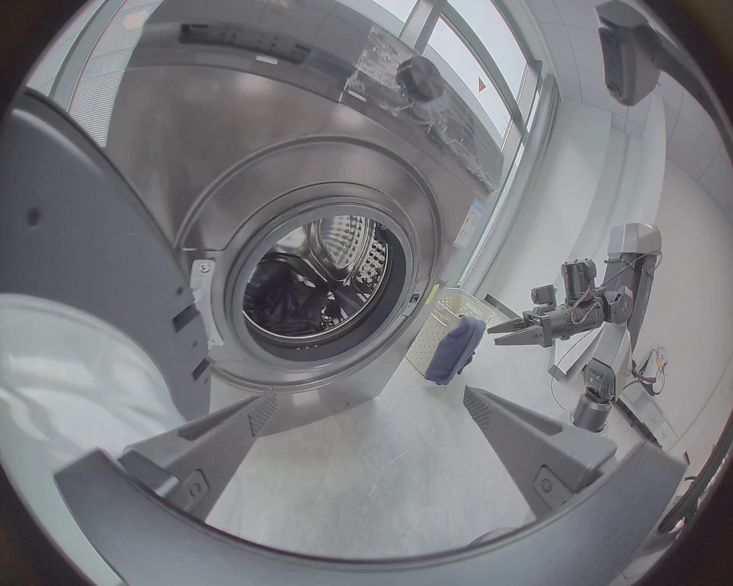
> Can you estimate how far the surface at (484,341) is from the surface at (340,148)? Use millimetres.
My estimate is 1615 millimetres.
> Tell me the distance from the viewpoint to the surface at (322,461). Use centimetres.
It's 44.4 centimetres away.
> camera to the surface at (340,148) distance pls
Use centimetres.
Approximately 18.3 centimetres.
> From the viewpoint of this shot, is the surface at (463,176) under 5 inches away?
no
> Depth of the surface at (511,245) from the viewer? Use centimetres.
Around 187.6 centimetres.
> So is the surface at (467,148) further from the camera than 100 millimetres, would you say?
yes
